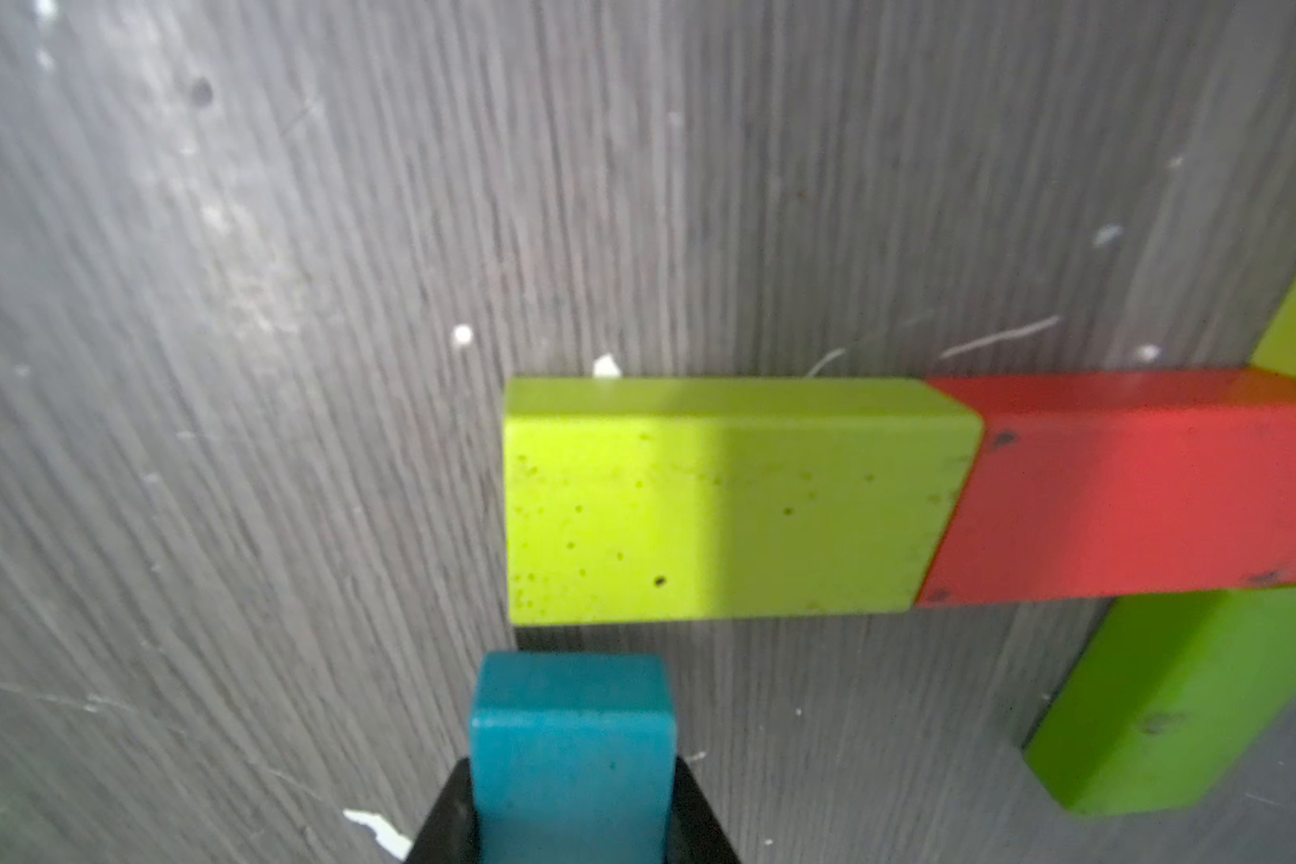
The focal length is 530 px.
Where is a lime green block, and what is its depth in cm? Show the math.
Position in the image: (697, 500)
Edges: (506, 501), (954, 501)
Apparent size = 954 - 506 = 448 px
Real size ≈ 5.8 cm
Depth = focal length · real size / apparent size = 530 · 5.8 / 448 = 6.9 cm
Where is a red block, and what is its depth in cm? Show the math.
Position in the image: (1187, 480)
Edges: (1137, 373), (1144, 592)
Apparent size = √((1144 - 1137)² + (592 - 373)²) = 219 px
Real size ≈ 3.1 cm
Depth = focal length · real size / apparent size = 530 · 3.1 / 219 = 7.5 cm
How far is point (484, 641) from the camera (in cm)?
9.4
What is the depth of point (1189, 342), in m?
0.079
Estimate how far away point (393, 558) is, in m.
0.085
